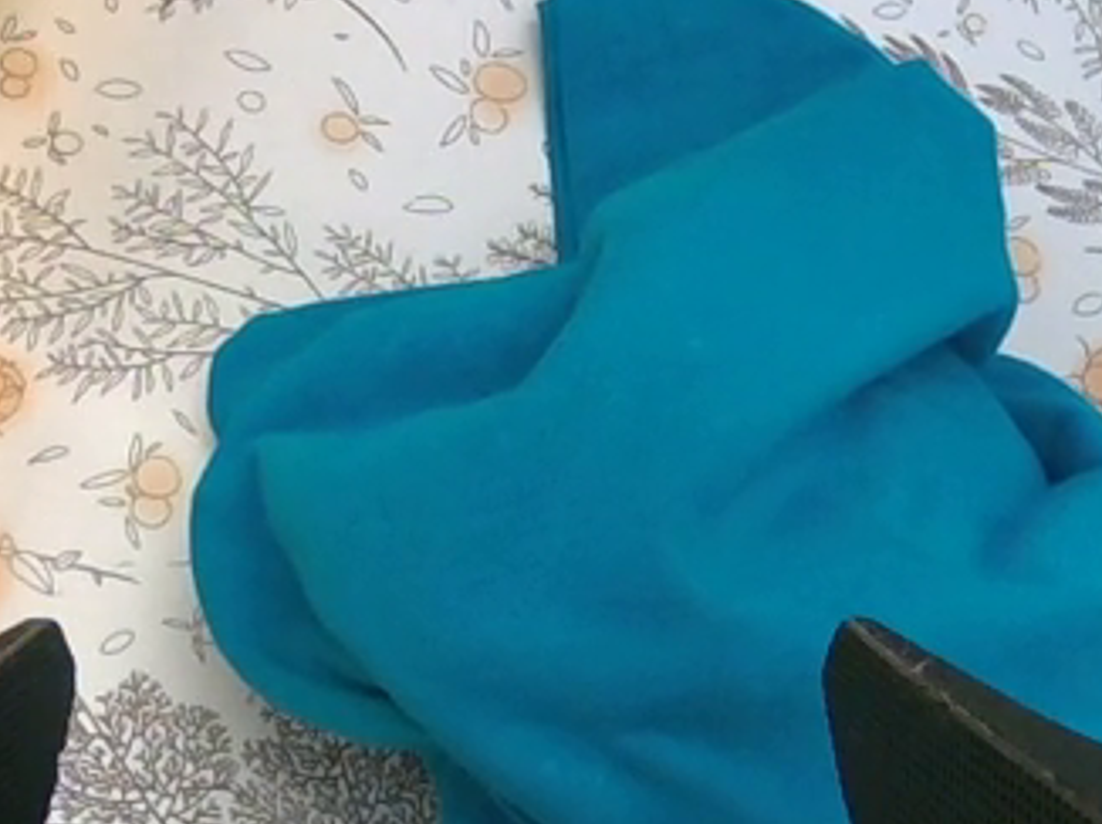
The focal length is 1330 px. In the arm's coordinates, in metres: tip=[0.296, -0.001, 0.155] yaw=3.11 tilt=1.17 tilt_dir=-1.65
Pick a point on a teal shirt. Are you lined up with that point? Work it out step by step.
Teal shirt: at (728, 403)
Where the gripper would land if it went straight down: (405, 716)
Error right in the picture: about 0.048 m
Error up in the picture: about 0.046 m
Picture right, in the arm's axes = (cos(yaw), sin(yaw)) = (cos(3.11), sin(3.11)) = (-1.000, 0.032)
Picture up, in the arm's axes = (-sin(yaw), cos(yaw)) = (-0.032, -1.000)
Move = error right * picture right + error up * picture up = 0.048 * (-1.000, 0.032) + 0.046 * (-0.032, -1.000) = (-0.049, -0.044) m
Goal = tip + move = (0.296, -0.001) + (-0.049, -0.044) = (0.247, -0.045) m
Distance to move = sqrt((-0.049)^2 + (-0.044)^2) = 0.066 m
Lined up (within 0.02 m)? 0.066 >= 0.02, so no
